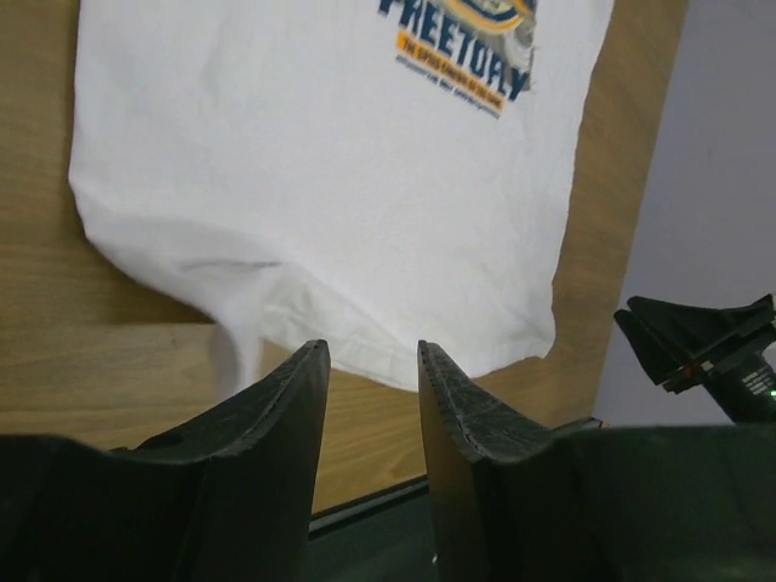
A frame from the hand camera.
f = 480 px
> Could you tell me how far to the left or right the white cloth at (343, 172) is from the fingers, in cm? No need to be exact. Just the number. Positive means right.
-2
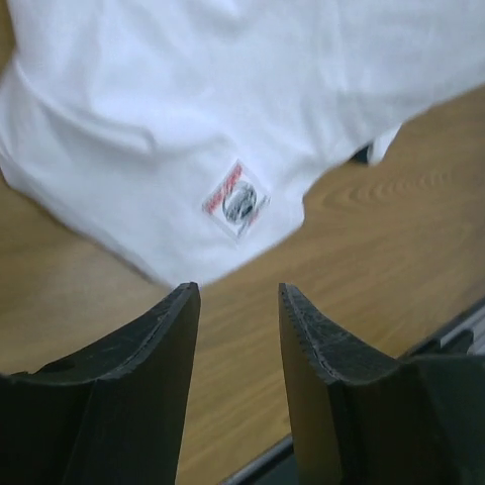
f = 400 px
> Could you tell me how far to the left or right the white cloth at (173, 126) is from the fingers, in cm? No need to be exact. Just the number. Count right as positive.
-3
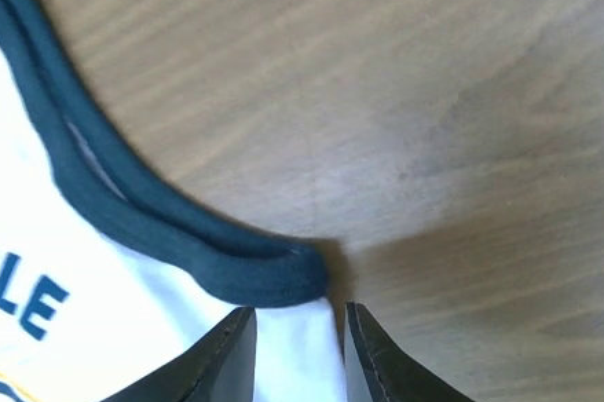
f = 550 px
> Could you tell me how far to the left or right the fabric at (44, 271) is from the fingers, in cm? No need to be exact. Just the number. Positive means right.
-11
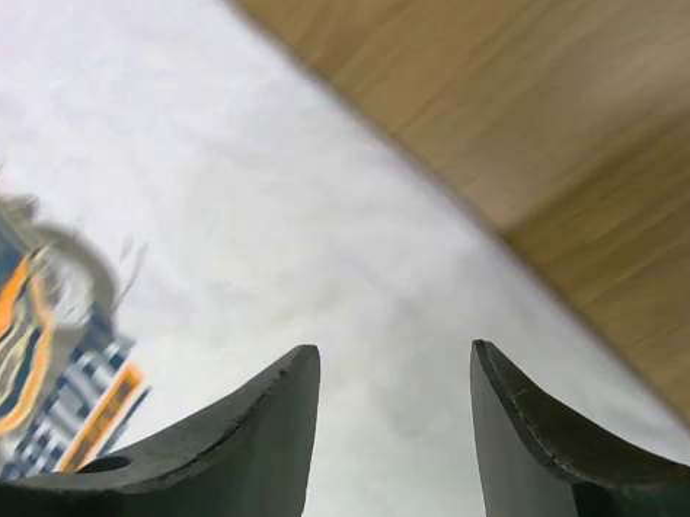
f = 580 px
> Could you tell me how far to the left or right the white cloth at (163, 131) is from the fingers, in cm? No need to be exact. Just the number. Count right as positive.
-10
